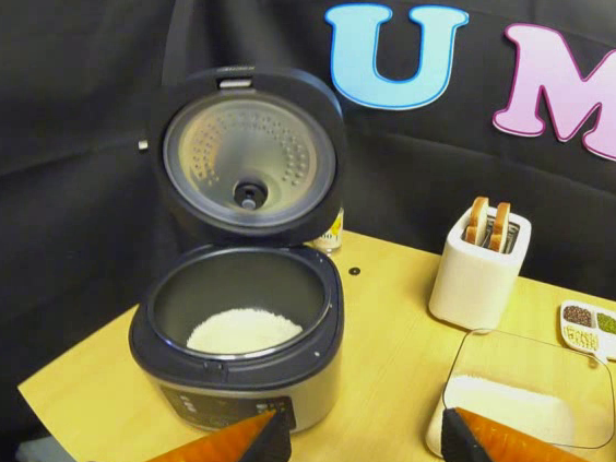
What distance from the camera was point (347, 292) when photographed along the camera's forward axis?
62.0cm

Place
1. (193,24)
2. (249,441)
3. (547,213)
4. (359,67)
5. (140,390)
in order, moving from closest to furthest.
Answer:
(249,441)
(140,390)
(547,213)
(359,67)
(193,24)

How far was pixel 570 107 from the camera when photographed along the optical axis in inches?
20.43

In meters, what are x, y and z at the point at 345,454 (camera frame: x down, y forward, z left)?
(0.282, 0.313, -0.032)

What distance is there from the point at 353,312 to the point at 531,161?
51.4 cm

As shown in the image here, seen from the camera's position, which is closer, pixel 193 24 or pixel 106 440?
pixel 106 440

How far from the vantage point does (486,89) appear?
0.604 meters

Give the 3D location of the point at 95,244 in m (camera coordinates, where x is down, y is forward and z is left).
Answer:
(0.027, 0.846, 0.597)

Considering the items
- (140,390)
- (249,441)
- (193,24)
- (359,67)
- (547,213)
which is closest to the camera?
(249,441)

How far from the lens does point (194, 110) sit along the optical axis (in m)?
0.339

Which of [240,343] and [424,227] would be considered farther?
[424,227]

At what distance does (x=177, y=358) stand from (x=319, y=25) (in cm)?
82.5

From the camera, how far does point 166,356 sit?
28.8 cm

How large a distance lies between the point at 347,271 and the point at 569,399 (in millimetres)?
486

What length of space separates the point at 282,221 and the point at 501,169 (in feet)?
1.667

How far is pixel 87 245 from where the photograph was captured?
2.712 feet

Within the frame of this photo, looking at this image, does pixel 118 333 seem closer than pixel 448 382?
No

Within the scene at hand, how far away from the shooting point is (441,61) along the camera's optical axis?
0.624m

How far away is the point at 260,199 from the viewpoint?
0.423 metres

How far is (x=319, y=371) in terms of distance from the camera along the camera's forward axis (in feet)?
0.937

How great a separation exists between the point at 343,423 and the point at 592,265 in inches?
26.59

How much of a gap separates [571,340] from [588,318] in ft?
0.317

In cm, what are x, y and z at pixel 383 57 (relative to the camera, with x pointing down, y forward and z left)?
(-44.5, 68.0, -15.2)
